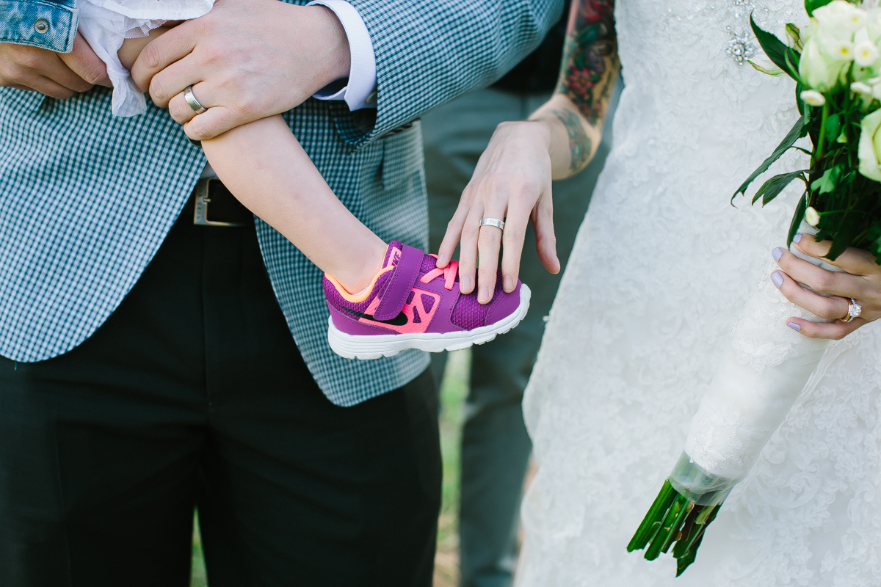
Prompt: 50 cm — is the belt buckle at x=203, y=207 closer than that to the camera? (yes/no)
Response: no

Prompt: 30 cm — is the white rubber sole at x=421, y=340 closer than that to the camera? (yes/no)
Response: no

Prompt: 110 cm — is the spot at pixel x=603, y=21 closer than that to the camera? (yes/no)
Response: yes

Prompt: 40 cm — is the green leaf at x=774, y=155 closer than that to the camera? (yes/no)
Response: no

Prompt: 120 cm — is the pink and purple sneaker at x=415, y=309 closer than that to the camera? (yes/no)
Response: yes

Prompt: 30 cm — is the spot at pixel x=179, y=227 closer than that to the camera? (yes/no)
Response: no

